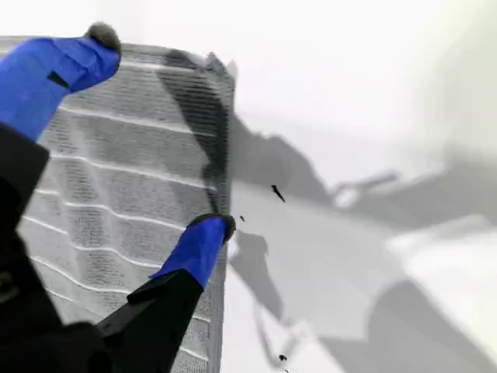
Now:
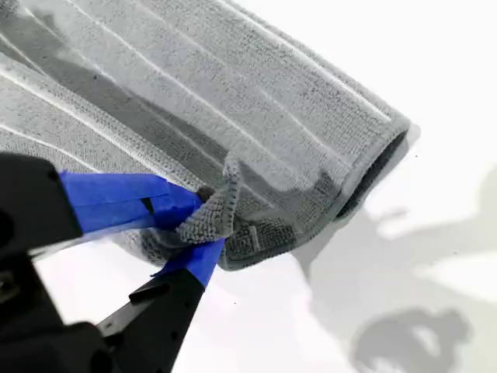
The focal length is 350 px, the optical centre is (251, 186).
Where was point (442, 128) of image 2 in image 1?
out of view
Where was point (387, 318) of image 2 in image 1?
out of view
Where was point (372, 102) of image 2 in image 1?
out of view
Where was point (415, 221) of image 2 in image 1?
out of view
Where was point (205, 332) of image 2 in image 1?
out of view
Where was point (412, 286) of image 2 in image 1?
out of view
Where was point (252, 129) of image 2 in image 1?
out of view
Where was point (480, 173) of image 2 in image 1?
out of view
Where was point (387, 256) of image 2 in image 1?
out of view
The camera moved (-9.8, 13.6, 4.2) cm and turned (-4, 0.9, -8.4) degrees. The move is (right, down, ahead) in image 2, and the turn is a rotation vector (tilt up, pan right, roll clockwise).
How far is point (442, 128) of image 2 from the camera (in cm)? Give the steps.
Same point in image 1: out of view, so can't triangulate
Depth ~ 14.8 cm
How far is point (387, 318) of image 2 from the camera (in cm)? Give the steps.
Same point in image 1: out of view, so can't triangulate
Depth ~ 17.2 cm
